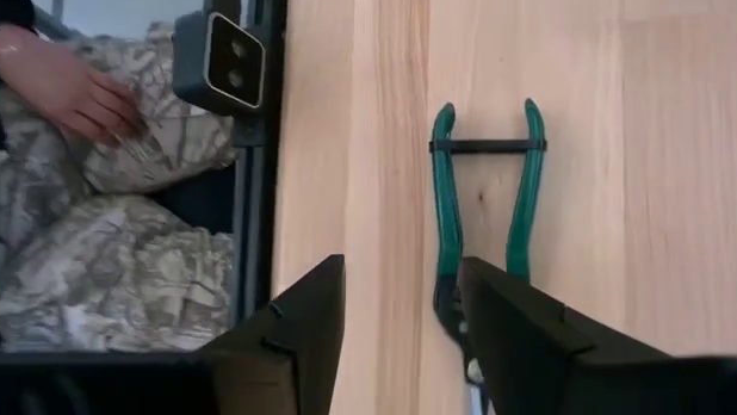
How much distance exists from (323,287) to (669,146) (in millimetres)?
175

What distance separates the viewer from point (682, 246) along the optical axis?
0.545 ft

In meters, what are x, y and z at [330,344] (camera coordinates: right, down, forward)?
(-0.008, 0.030, 0.084)

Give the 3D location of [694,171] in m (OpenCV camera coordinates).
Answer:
(0.143, -0.016, 0.167)

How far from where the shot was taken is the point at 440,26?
0.21 meters

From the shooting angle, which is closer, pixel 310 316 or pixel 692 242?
pixel 310 316

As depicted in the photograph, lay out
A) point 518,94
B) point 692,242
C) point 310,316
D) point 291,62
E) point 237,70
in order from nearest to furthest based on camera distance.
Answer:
point 310,316, point 692,242, point 518,94, point 237,70, point 291,62

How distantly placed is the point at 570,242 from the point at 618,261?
0.070ft

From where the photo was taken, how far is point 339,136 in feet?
0.75

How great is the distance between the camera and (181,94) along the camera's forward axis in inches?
8.14

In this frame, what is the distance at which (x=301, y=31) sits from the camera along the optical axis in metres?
0.24

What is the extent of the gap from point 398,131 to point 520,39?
0.254 feet

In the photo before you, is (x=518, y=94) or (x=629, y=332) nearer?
(x=629, y=332)

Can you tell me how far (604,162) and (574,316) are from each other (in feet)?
0.45

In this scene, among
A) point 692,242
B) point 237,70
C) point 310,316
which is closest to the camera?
point 310,316

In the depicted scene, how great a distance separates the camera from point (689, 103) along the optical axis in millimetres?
170

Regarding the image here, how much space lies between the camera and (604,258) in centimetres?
17.6

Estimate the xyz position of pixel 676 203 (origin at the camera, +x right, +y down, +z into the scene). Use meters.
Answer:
(0.136, -0.002, 0.168)

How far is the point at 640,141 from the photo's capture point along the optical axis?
175 millimetres

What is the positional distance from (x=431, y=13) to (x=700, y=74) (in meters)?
0.13

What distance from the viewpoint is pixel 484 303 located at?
89mm

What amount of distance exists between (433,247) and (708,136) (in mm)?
131
